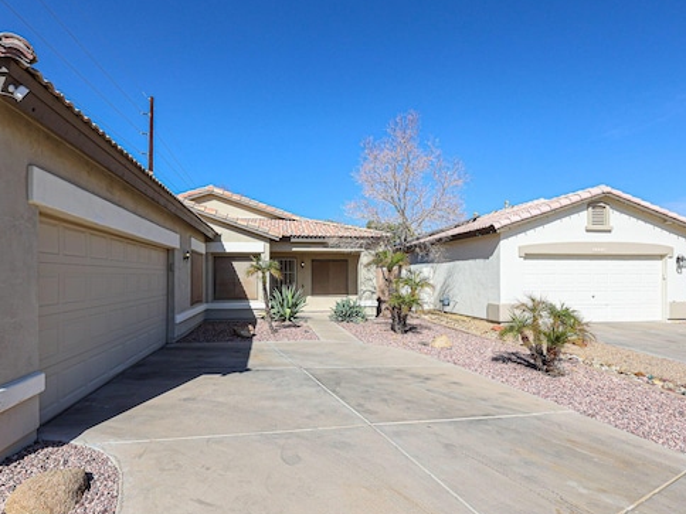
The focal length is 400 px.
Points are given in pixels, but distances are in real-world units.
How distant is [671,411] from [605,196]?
1223 centimetres

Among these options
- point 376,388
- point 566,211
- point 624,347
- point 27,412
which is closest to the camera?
point 27,412

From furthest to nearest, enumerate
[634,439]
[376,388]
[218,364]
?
[218,364], [376,388], [634,439]

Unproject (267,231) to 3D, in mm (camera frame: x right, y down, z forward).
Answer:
(-3175, -1021, 16416)

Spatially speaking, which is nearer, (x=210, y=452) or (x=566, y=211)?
(x=210, y=452)

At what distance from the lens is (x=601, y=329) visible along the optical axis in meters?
14.4

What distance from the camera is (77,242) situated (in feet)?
17.4

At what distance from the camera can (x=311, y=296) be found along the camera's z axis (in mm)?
17719

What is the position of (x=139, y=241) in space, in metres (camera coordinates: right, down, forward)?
(-4.05, -0.30, 7.72)

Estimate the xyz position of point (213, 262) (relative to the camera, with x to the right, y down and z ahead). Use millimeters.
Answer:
(-5179, 252, 15589)

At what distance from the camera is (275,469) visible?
3.77 metres

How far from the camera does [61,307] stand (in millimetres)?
4873

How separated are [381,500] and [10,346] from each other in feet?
12.4

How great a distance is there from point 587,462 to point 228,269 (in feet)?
44.4

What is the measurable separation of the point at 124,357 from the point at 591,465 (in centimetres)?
733

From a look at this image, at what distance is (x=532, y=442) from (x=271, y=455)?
305 cm

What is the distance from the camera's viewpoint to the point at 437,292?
19.8 meters

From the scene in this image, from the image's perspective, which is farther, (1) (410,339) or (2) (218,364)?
(1) (410,339)

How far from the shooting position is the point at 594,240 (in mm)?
16013

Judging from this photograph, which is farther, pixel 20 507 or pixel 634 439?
pixel 634 439

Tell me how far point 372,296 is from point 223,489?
1415 cm

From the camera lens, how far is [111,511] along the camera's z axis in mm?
2944

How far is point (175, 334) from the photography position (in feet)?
34.3
